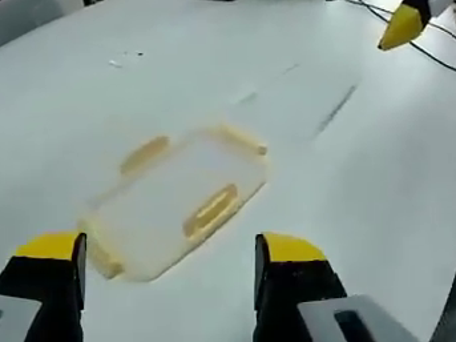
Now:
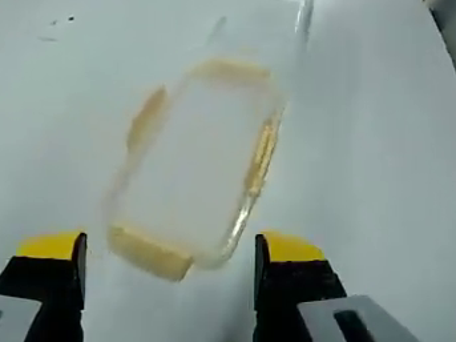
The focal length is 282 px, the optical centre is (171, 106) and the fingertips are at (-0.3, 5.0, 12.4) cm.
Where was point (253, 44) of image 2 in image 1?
[268, 122]
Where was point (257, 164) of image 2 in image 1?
[200, 219]
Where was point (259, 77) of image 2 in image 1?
[255, 152]
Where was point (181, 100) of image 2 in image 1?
[182, 151]
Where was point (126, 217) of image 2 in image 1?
[100, 223]
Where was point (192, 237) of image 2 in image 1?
[139, 255]
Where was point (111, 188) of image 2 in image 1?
[100, 198]
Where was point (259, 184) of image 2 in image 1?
[203, 236]
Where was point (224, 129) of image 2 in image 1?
[202, 185]
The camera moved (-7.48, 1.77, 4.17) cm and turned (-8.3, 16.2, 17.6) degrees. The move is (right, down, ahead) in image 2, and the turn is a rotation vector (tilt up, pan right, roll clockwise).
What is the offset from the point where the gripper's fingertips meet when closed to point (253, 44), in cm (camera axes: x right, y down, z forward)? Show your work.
Match in image 1: (268, 122)
Lens distortion: small
With the camera's turn undone = (268, 122) rotated by (8.3, -16.2, -17.6) degrees = (180, 65)
Disparity in x = 180 - 253 = -73 px
Pixels from centre = 180 - 171 = 9 px
Depth = (focal length · move right - pixels from centre · move ahead) / disparity = (282 · (-7.48) - 9 · 4.17) / (-73) = (-2109.36 - 37.53) / (-73) = -2146.89 / (-73) = 29.4 cm
Right of the camera ≈ 9.0 cm
Down from the camera ≈ -6.8 cm
Offset = (right, down, depth) - fingertips = (9.0, -6.8, 29.4) - (-0.3, 5.0, 12.4) = (9.3, -11.8, 17.0) cm
If I closed now, would that point be between the fingertips? no
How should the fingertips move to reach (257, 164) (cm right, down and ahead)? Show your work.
Match in image 1: (200, 219)
Lens distortion: small
With the camera's turn undone = (200, 219) rotated by (8.3, -16.2, -17.6) degrees = (147, 173)
Disparity in x = 147 - 257 = -110 px
Pixels from centre = 147 - 171 = -24 px
Depth = (focal length · move right - pixels from centre · move ahead) / disparity = (282 · (-7.48) - (-24) · 4.17) / (-110) = (-2109.36 - (-100.08)) / (-110) = -2009.28 / (-110) = 18.3 cm
Right of the camera ≈ 5.9 cm
Down from the camera ≈ 3.9 cm
Offset = (right, down, depth) - fingertips = (5.9, 3.9, 18.3) - (-0.3, 5.0, 12.4) = (6.2, -1.1, 5.9) cm
If I closed now, would that point be between the fingertips? no
